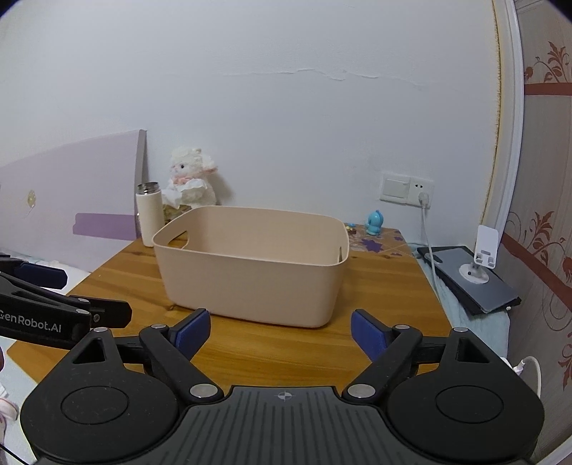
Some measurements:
1. Can you tell me which is farther away, the phone stand seen at 471,275 or the spot at pixel 326,176? Answer in JSON.
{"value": "spot at pixel 326,176"}
2. Can you tell me which is farther away, the spot at pixel 390,202 or the spot at pixel 269,242? Answer in JSON.
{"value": "spot at pixel 390,202"}
3. Can you tell me which is farther away, the spot at pixel 198,272 or the spot at pixel 68,325? Answer in JSON.
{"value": "spot at pixel 198,272"}
4. Can you tell me which is farther away, the spot at pixel 413,319 or the spot at pixel 229,72? Answer in JSON.
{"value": "spot at pixel 229,72"}
5. how far between the spot at pixel 229,72 and the phone stand seen at 471,275
Measure in meters. Answer in JSON.
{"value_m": 0.908}
6. Please determine how far apart the spot at pixel 390,202 and the spot at pixel 326,176 are. Measure in meters. Answer in JSON.
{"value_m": 0.213}
7. I'm wondering how far the spot at pixel 198,272 is from the spot at pixel 68,325. Measure in meters. Answer in JSON.
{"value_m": 0.257}
